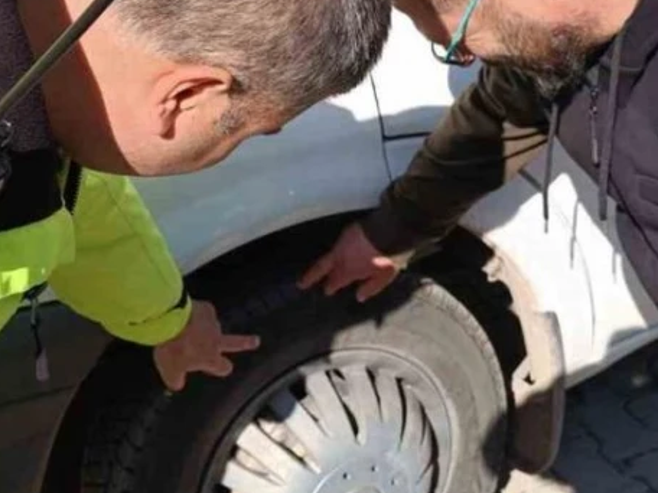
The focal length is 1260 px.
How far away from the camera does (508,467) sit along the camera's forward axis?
8.57 ft

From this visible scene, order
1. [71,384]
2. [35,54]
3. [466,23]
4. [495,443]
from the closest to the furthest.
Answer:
[35,54], [466,23], [71,384], [495,443]

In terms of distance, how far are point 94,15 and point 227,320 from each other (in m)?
1.07

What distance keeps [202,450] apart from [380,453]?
338mm

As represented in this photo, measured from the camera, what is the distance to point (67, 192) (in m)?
1.41

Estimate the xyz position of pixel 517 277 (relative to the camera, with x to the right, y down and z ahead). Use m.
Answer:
(0.34, 0.06, 2.32)

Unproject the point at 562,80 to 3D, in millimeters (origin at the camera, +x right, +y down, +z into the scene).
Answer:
(311, -223, 1695)

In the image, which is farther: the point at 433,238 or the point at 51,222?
the point at 433,238

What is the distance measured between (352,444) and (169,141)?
1067 millimetres

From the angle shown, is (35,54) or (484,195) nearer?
(35,54)

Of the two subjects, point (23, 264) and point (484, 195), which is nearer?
point (23, 264)

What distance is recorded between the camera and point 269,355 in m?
2.13

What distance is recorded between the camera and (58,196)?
1.28 m

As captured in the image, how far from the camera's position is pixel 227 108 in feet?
4.15

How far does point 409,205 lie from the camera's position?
2.04 m

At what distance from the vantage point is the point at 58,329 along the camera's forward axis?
1957 mm

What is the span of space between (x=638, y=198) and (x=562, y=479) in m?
1.46

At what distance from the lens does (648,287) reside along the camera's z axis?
1828 mm

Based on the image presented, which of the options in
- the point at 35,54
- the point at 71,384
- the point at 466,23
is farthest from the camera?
the point at 71,384

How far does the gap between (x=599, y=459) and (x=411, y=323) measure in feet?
3.39

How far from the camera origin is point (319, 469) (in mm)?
2209

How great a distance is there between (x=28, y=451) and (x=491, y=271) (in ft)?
2.95

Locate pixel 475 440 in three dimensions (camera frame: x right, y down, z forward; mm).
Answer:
(280, 372, 2446)
